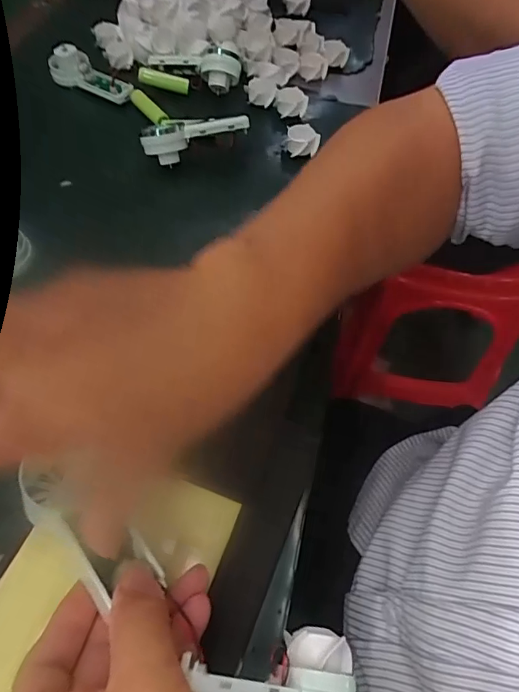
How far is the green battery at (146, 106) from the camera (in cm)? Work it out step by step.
Edges: (132, 89), (165, 120)
Physical span ≈ 4.3 cm
Apparent span = √((165 − 132)² + (120 − 89)²) = 45 px
Focal length ≈ 480 px
Depth = focal length × physical span ÷ apparent span = 480 × 4.3 ÷ 45 = 45.9 cm
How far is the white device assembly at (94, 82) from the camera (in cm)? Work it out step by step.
Edges: (52, 50), (127, 101)
Physical span ≈ 8.9 cm
Apparent span = √((127 − 52)² + (101 − 50)²) = 91 px
Depth = focal length × physical span ÷ apparent span = 480 × 8.9 ÷ 91 = 46.9 cm
